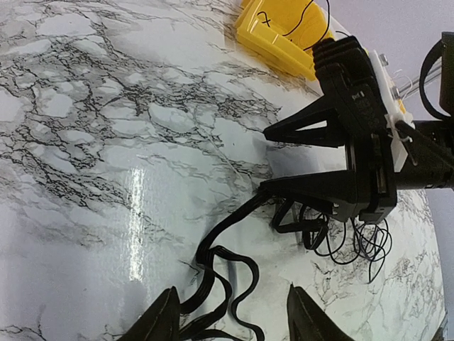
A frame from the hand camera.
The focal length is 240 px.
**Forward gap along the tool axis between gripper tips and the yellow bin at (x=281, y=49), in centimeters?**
23.7 cm

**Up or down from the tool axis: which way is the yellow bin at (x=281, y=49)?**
up

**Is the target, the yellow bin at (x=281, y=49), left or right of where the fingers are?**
right

